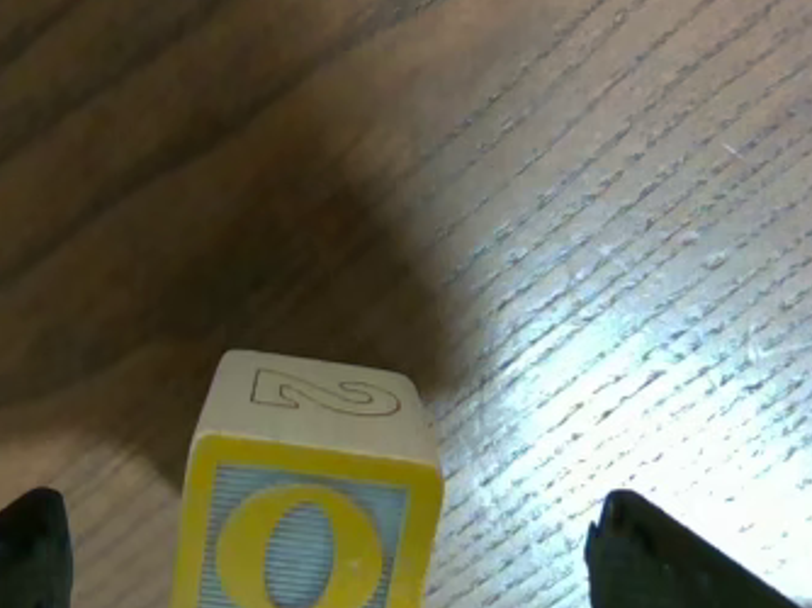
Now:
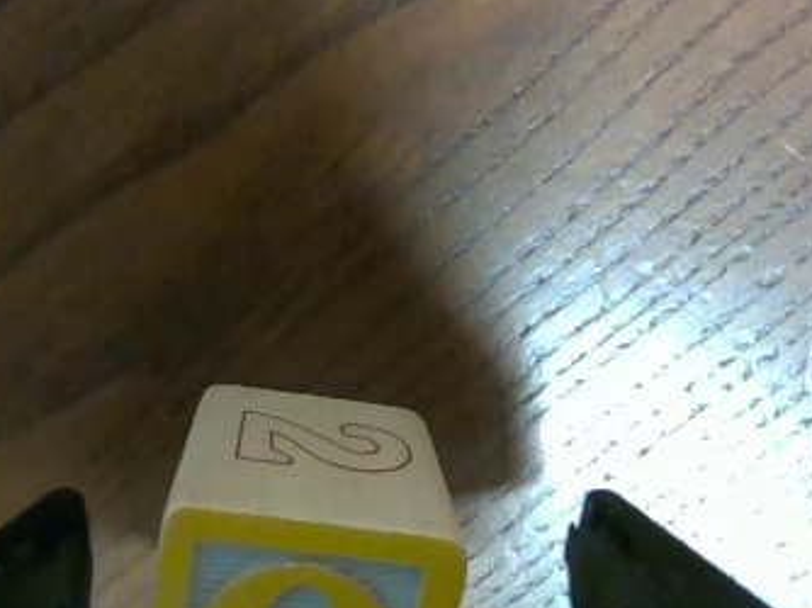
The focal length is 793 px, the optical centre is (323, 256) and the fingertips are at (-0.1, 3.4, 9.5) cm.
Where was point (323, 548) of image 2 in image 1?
[324, 470]
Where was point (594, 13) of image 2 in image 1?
[559, 31]
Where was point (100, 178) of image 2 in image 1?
[136, 170]
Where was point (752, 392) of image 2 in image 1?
[701, 362]
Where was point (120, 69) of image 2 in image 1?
[155, 76]
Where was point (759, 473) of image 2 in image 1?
[709, 434]
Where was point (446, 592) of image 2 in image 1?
[426, 509]
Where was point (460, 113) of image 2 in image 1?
[444, 115]
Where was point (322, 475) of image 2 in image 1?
[323, 416]
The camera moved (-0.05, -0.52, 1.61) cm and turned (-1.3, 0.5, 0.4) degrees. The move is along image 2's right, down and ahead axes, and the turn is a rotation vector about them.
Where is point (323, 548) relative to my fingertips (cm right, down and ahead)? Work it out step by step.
Same point in image 1: (324, 470)
Lens distortion: small
Corrected for the turn = (324, 470) rotated by (1.3, -0.5, -0.4) degrees = (319, 451)
Parallax in y = 451 − 548 = -97 px
Pixels from centre = 451 − 256 = 195 px
Depth = (focal length × move down − pixels from centre × move ahead) ÷ parallax = (793 × (-0.52) − 195 × 1.61) ÷ (-97) = (-412.36 − 313.95) ÷ (-97) = -726.31 ÷ (-97) = 7.5 cm
Right of the camera = (x − centre x) × depth ÷ focal length = (323 − 323) × 7.5 ÷ 793 = 0.0 cm
Down from the camera = (y − centre y) × depth ÷ focal length = (548 − 256) × 7.5 ÷ 793 = 2.8 cm
Offset = (right, down, depth) − fingertips = (0.0, 2.8, 7.5) − (-0.1, 3.4, 9.5) = (0.1, -0.6, -2.0) cm
Is that point where the fingertips would close? maybe
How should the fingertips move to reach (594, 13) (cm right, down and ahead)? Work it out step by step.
Same point in image 1: (559, 31)
Lens distortion: small
Corrected for the turn = (559, 31) rotated by (1.3, -0.5, -0.4) degrees = (551, 10)
Parallax in x = 551 − 594 = -43 px
Pixels from centre = 551 − 323 = 228 px
Depth = (focal length × move right − pixels from centre × move ahead) ÷ parallax = (793 × (-0.05) − 228 × 1.61) ÷ (-43) = (-39.65 − 367.08) ÷ (-43) = -406.73 ÷ (-43) = 9.5 cm
Right of the camera = (x − centre x) × depth ÷ focal length = (594 − 323) × 9.5 ÷ 793 = 3.2 cm
Down from the camera = (y − centre y) × depth ÷ focal length = (13 − 256) × 9.5 ÷ 793 = -2.9 cm
Offset = (right, down, depth) − fingertips = (3.2, -2.9, 9.5) − (-0.1, 3.4, 9.5) = (3.3, -6.3, 0.0) cm
Is that point where the fingertips would close? no
